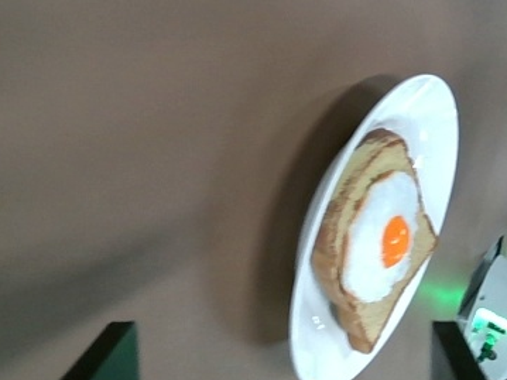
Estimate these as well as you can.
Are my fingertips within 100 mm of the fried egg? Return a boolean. false
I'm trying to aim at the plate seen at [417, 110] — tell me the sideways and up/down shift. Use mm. right 78, up 57
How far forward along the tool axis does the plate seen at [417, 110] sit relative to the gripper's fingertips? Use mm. 225
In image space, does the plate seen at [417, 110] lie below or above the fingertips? above
